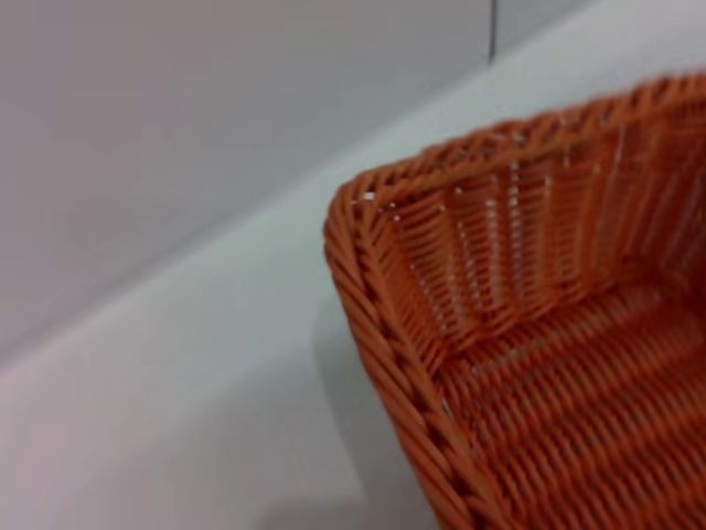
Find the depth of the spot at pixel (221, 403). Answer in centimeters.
Roughly 39.5 cm.
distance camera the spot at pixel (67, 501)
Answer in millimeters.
Approximately 377 mm.
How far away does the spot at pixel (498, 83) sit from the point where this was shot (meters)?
Its depth is about 0.485 m.
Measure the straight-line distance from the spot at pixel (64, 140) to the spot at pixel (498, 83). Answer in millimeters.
295 mm
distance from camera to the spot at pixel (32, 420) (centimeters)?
That's 41.0 cm.
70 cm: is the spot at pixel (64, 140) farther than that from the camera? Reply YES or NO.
NO
